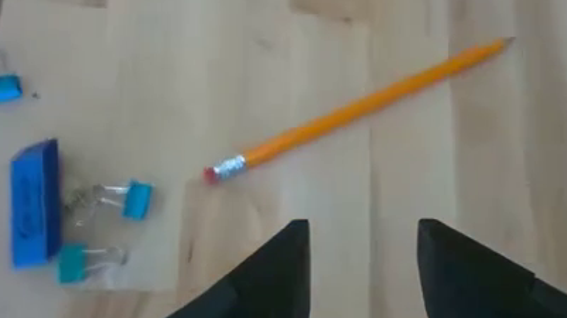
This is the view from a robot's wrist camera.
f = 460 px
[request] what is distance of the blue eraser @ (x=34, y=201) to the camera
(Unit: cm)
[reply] 18.8 centimetres
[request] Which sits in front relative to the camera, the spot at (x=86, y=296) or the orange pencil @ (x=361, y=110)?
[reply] the spot at (x=86, y=296)
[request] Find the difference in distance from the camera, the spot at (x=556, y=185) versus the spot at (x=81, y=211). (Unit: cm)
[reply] 3.8 centimetres
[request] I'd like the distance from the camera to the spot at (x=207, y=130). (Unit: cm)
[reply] 21.8 centimetres
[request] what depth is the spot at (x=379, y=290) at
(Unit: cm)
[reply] 21.2 centimetres
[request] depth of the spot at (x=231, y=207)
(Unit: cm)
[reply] 21.1 centimetres
